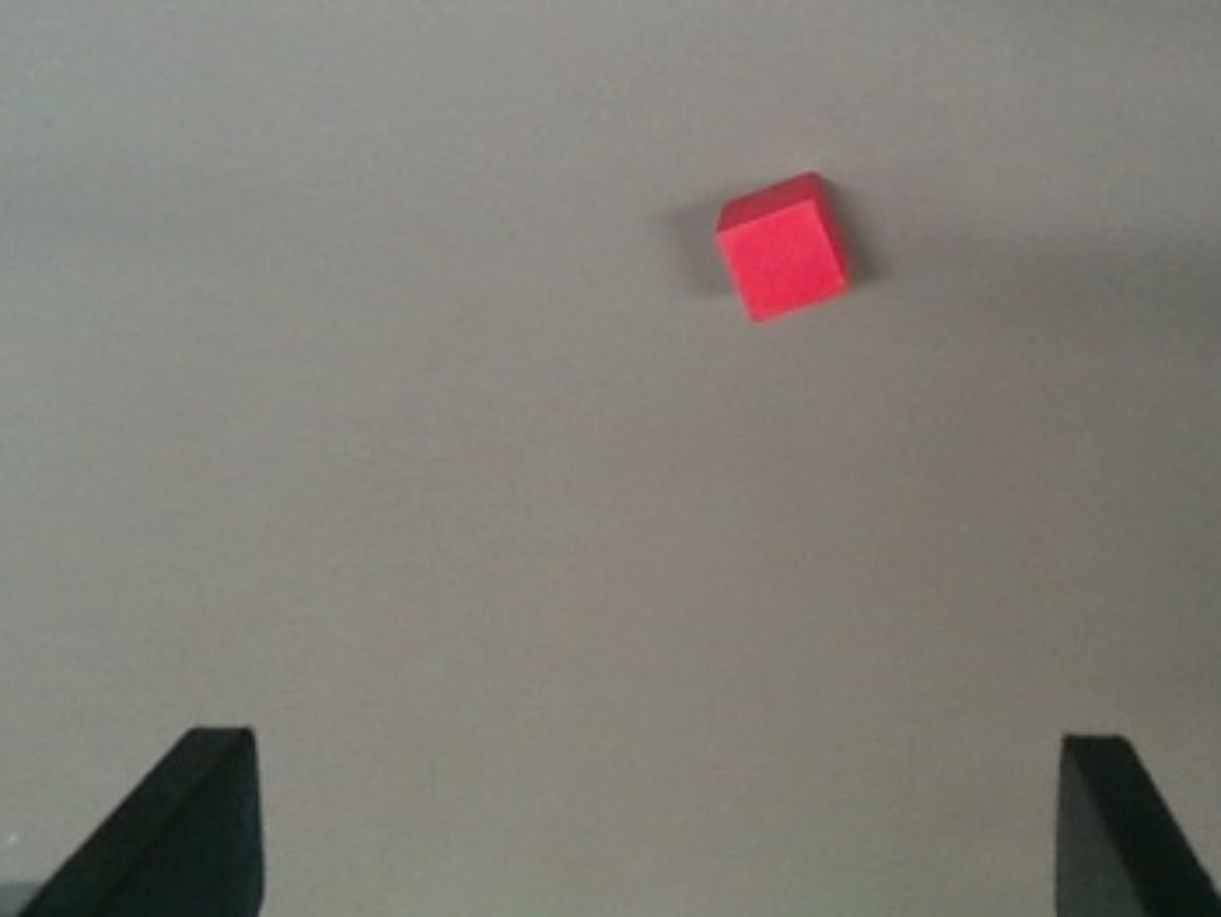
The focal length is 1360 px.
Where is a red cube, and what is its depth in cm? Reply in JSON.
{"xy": [778, 239], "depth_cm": 45.0}
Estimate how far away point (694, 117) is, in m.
0.469
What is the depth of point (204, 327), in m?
0.512
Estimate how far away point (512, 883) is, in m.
0.601
